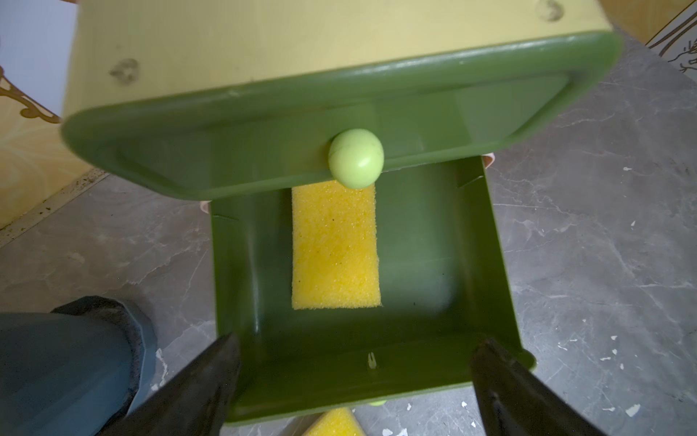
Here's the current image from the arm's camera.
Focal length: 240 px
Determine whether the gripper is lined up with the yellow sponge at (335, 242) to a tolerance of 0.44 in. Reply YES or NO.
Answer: NO.
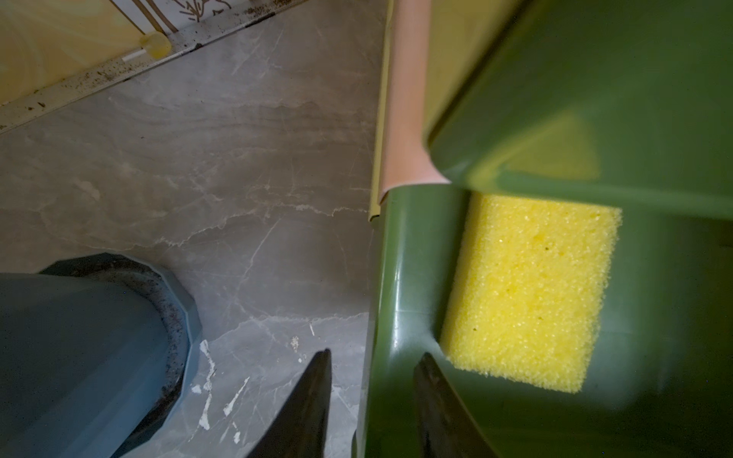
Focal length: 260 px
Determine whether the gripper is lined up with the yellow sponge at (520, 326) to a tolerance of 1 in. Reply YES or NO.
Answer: NO.
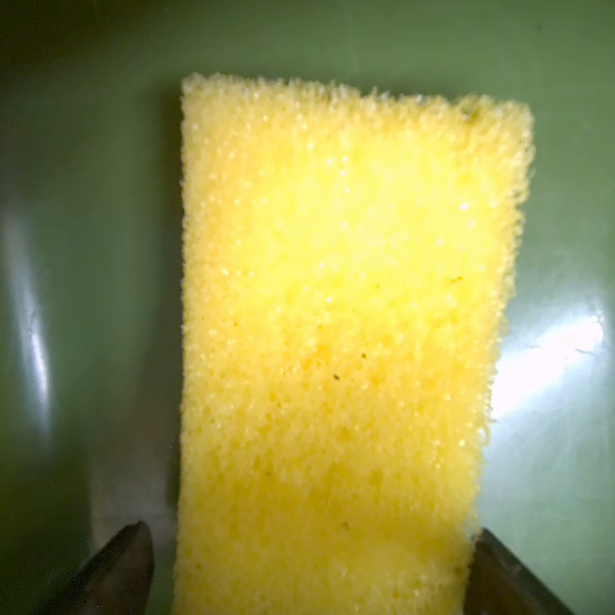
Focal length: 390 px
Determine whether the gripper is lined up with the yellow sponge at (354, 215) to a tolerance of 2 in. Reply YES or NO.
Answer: NO.
